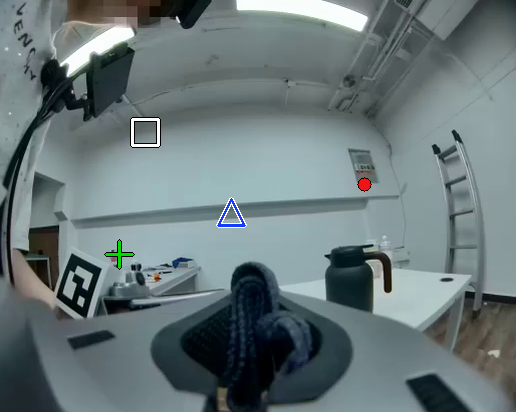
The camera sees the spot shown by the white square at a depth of 2.0 metres.
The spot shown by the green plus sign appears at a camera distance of 1.7 metres.
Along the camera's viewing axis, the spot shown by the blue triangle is 1.9 metres out.
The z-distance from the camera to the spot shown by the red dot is 1.9 metres.
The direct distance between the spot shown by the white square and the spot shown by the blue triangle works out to 2.0 metres.
